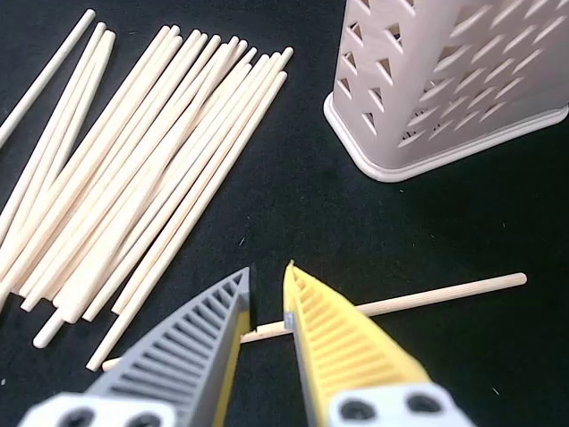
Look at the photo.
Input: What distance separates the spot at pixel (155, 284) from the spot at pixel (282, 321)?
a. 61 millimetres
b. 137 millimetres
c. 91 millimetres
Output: a
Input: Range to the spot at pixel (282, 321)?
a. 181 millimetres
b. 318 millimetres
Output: a
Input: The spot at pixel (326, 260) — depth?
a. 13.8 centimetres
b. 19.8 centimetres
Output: b
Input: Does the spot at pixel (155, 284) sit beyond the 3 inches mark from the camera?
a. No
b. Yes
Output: b
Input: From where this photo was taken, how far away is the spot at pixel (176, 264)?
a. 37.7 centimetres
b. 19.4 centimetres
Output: b
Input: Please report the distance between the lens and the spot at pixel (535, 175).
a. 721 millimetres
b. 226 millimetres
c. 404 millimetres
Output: b
